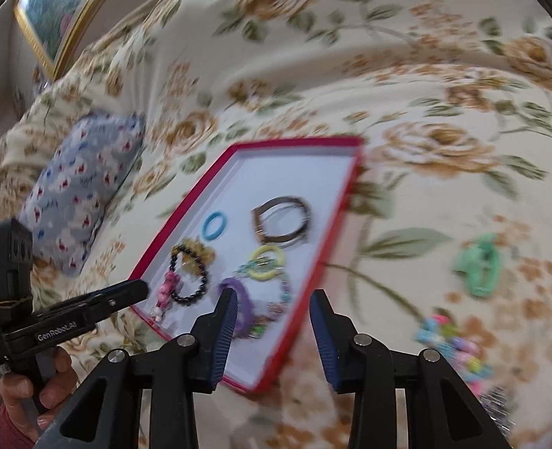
Query: What's the depth of the blue pillow @ column 83, row 187 in this frame? Give it in centimetres. Just the number.
Result: 50.8
Query: What's the depth of the surface at column 354, row 379 in this frame? Give it in centimetres. Just the number.
Result: 6.2
Query: What's the depth of the surface at column 219, row 348 in this frame? Give it in centimetres. Just the number.
Result: 8.0
Query: What's the depth of the surface at column 319, row 239 in this frame? Give it in centimetres. Just the number.
Result: 22.7
Query: What's the depth of the surface at column 316, row 244 in this frame? Give it in centimetres. Just the number.
Result: 22.4
Query: What's the depth of the surface at column 300, row 184 in this frame? Give it in centimetres. Just the number.
Result: 28.9
Query: Compute the norm of the vector from the blue pillow @ column 83, row 187 to the surface at column 287, row 206. Give it in centimetres. Just the number.
Result: 60.7
Query: How much greater is the camera distance to the surface at column 287, row 206 than to the surface at column 420, row 186? Give it in centimetres. Just the number.
Result: 6.2
